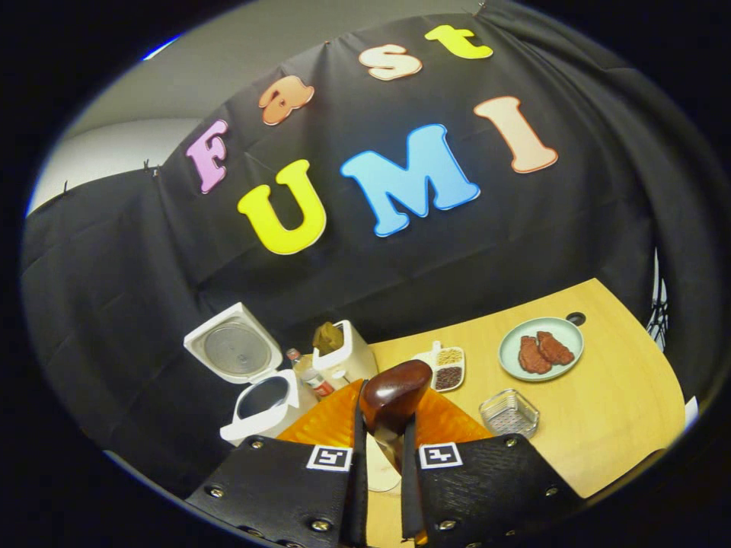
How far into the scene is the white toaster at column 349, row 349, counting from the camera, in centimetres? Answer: around 58.8 cm
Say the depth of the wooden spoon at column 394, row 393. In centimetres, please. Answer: around 7.9 cm
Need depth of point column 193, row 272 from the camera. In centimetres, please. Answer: around 96.2 cm
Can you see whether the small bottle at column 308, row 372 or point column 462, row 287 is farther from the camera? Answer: point column 462, row 287
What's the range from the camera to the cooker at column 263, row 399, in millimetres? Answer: around 580 mm
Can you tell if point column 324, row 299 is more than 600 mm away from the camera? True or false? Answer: true
